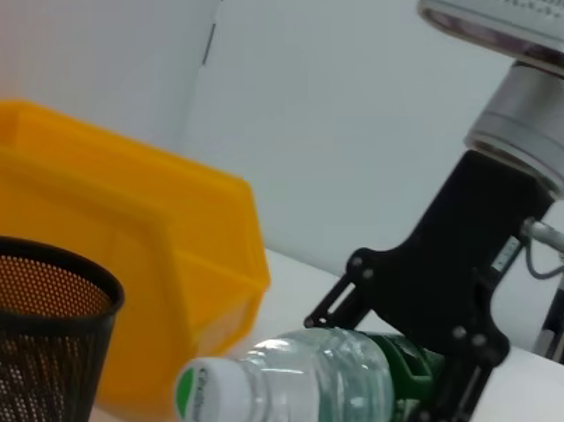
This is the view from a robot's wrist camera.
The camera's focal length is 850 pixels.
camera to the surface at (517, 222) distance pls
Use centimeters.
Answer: About 41.5 centimeters
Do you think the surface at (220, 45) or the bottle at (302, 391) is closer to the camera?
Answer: The bottle at (302, 391)
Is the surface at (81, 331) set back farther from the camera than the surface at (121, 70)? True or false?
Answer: False
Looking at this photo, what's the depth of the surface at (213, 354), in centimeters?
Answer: About 50.8 centimeters
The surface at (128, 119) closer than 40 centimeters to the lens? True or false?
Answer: False
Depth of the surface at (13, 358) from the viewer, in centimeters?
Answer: About 31.2 centimeters
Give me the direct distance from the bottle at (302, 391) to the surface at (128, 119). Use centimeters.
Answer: About 45.8 centimeters
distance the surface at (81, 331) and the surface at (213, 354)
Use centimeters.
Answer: About 19.5 centimeters
